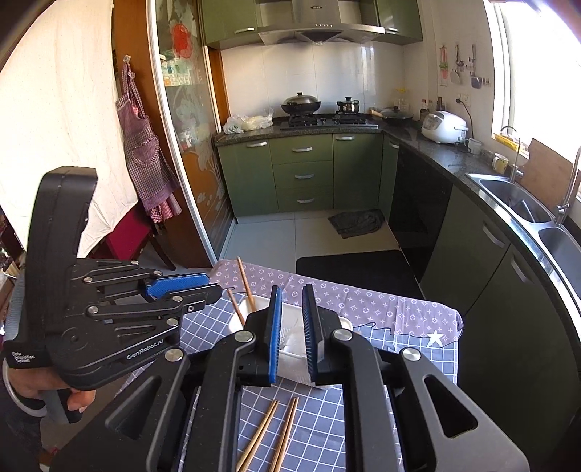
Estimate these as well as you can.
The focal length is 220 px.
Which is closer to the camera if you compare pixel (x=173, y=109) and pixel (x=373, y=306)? pixel (x=373, y=306)
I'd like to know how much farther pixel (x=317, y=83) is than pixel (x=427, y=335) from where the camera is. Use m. 1.30 metres
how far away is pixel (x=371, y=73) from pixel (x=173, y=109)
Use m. 1.73 metres
